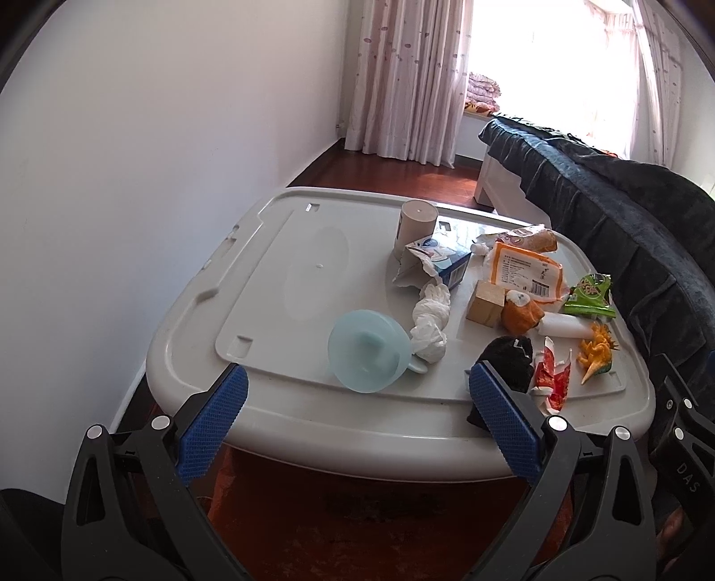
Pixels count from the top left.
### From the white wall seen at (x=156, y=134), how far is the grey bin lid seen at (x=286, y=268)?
I get 43.1 cm.

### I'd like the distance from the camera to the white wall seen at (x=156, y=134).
37.2 cm from the camera.

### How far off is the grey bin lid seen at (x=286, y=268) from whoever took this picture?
Its depth is about 33.3 cm.

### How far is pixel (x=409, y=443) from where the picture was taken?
It's about 18.5 cm away.

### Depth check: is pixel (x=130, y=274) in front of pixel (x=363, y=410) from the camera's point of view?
no

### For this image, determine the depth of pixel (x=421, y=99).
Approximately 150.1 cm.

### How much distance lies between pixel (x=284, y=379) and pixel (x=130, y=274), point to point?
Close to 44.4 cm.

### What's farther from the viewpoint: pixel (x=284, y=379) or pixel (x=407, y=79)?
That would be pixel (x=407, y=79).

